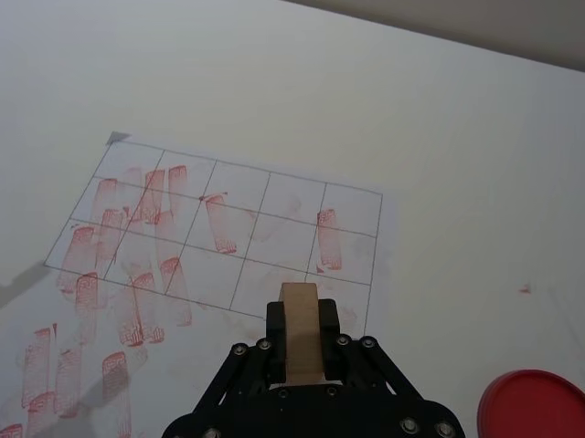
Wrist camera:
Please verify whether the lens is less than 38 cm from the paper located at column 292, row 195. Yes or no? Yes.
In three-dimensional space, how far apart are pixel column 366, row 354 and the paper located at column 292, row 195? I'd say 132 mm.
